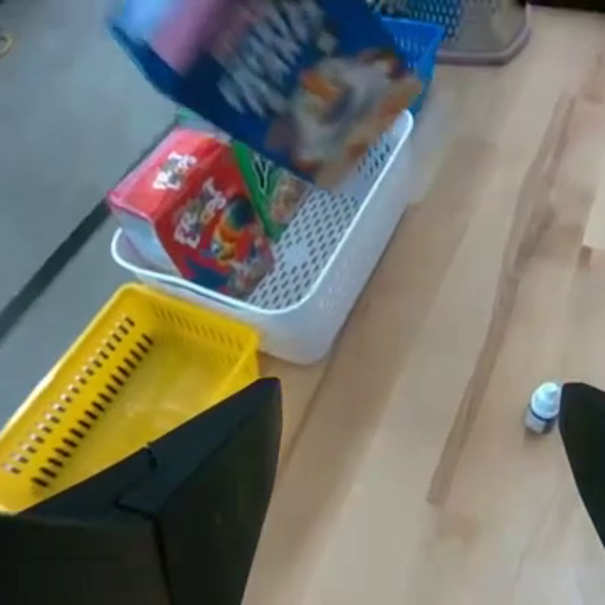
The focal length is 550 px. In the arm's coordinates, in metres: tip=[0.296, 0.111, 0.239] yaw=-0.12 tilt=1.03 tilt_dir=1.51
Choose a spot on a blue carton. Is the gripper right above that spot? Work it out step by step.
Blue carton: at (288, 69)
Where the gripper would land: below the picture
Error right in the picture ≈ -0.044 m
Error up in the picture ≈ 0.155 m
Picture right, in the arm's axes = (cos(yaw), sin(yaw)) = (cos(-0.12), sin(-0.12)) = (0.993, -0.120)
Picture up, in the arm's axes = (-sin(yaw), cos(yaw)) = (0.120, 0.993)
Move = error right × picture right + error up × picture up = -0.044 × (0.993, -0.120) + 0.155 × (0.120, 0.993) = (-0.025, 0.159) m
Goal = tip + move = (0.296, 0.111) + (-0.025, 0.159) = (0.271, 0.270) m
Length of the move = √((-0.025)² + 0.159²) = 0.161 m
Lined up (within 0.02 m)? 0.161 ≥ 0.02, so no
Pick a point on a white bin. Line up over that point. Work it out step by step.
White bin: at (365, 212)
Where the gripper would land: below the picture
Error right in the picture ≈ -0.029 m
Error up in the picture ≈ 0.214 m
Picture right, in the arm's axes = (cos(yaw), sin(yaw)) = (cos(-0.12), sin(-0.12)) = (0.993, -0.120)
Picture up, in the arm's axes = (-sin(yaw), cos(yaw)) = (0.120, 0.993)
Move = error right × picture right + error up × picture up = -0.029 × (0.993, -0.120) + 0.214 × (0.120, 0.993) = (-0.003, 0.216) m
Goal = tip + move = (0.296, 0.111) + (-0.003, 0.216) = (0.293, 0.327) m
Length of the move = √((-0.003)² + 0.216²) = 0.216 m
Lined up before moving (within 0.02 m)? 0.216 ≥ 0.02, so no
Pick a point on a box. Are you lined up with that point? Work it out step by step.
Box: at (184, 210)
Where the gripper would land: below the picture
Error right in the picture ≈ -0.133 m
Error up in the picture ≈ 0.193 m
Picture right, in the arm's axes = (cos(yaw), sin(yaw)) = (cos(-0.12), sin(-0.12)) = (0.993, -0.120)
Picture up, in the arm's axes = (-sin(yaw), cos(yaw)) = (0.120, 0.993)
Move = error right × picture right + error up × picture up = -0.133 × (0.993, -0.120) + 0.193 × (0.120, 0.993) = (-0.109, 0.208) m
Goal = tip + move = (0.296, 0.111) + (-0.109, 0.208) = (0.187, 0.319) m
Length of the move = √((-0.109)² + 0.208²) = 0.235 m
Lined up (within 0.02 m)? 0.235 ≥ 0.02, so no
